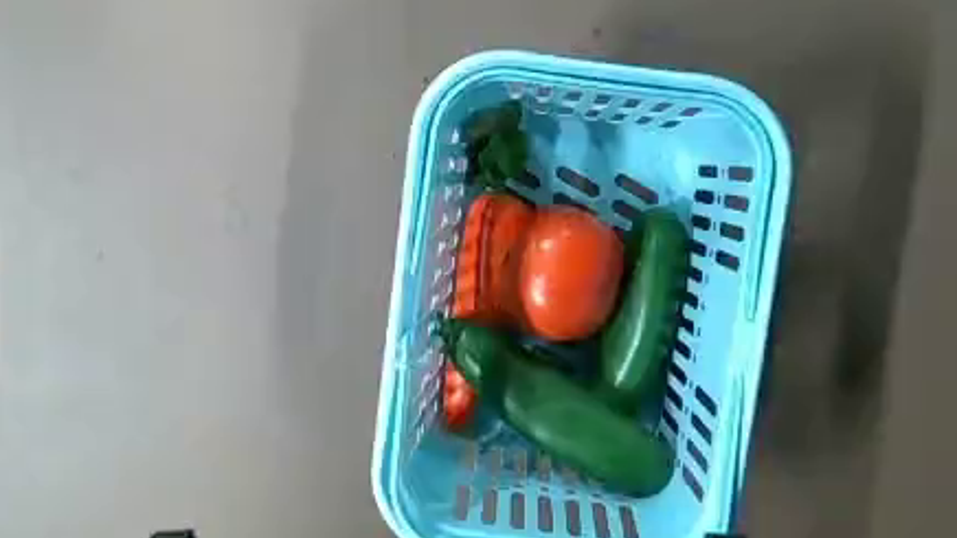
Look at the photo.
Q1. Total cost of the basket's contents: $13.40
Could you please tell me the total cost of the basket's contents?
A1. $13.40

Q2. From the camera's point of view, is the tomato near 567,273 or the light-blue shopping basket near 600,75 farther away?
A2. tomato

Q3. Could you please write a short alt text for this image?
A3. A light-blue basket holding red and green produce-like items, seen from above on a plain surface.

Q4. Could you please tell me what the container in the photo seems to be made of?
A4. Light-blue plastic

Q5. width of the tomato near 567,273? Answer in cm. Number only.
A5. 6.6

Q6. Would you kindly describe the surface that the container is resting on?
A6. It is resting on a plain, smooth greyish-brown surface.

